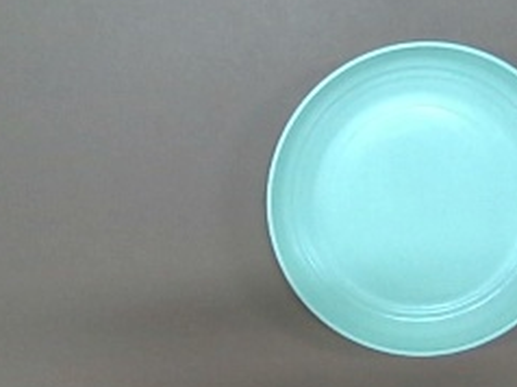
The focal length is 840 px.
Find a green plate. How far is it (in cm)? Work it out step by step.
Pixel: (424, 198)
Opposite edges: (424, 42), (424, 355)
Size in pixels = 355 - 42 = 313 px
True size ~ 19.7 cm
Depth = focal length * true size / size in pixels = 840 * 19.7 / 313 = 52.9 cm
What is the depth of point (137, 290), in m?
0.560
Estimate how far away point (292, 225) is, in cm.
53.8
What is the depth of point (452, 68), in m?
0.525
